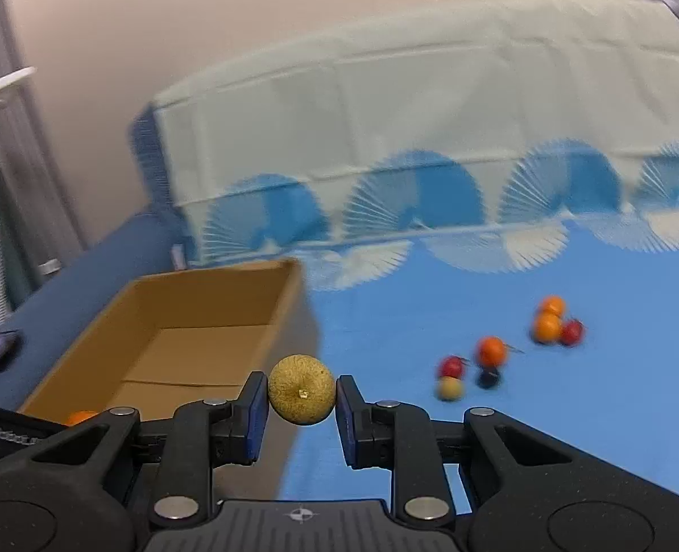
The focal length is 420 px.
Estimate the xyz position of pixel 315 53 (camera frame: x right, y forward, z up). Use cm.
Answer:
(-3.8, 71.6, 41.4)

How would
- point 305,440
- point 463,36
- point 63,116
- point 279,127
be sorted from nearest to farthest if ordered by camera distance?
point 305,440, point 463,36, point 279,127, point 63,116

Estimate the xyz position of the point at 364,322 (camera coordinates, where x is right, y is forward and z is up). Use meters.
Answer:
(0.037, 0.624, -0.068)

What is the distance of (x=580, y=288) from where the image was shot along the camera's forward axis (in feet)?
1.829

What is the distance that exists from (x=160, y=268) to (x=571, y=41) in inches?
35.49

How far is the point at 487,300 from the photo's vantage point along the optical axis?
59.7 centimetres

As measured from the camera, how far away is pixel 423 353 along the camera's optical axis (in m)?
0.537

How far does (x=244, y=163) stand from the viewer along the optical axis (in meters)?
0.799

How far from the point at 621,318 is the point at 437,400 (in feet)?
0.930

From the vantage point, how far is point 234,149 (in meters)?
0.793

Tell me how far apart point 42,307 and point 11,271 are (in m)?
0.475

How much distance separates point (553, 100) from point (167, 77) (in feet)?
2.825

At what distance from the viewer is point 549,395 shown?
0.421 m

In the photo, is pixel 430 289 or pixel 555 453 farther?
pixel 430 289

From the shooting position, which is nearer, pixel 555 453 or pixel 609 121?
pixel 555 453

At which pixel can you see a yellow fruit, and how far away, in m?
(301, 388), 0.132 m

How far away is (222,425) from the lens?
0.094m

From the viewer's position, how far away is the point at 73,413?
1.464ft
